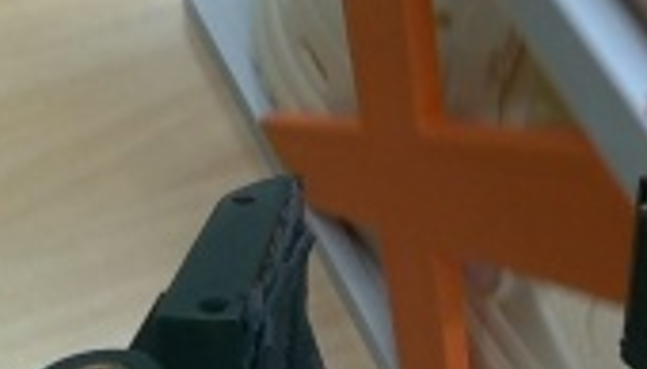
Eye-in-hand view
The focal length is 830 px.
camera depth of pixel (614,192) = 13.5 centimeters
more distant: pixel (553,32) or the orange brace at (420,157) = the orange brace at (420,157)
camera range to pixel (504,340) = 22.9 centimeters
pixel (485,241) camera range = 18.2 centimeters
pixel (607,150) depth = 12.6 centimeters
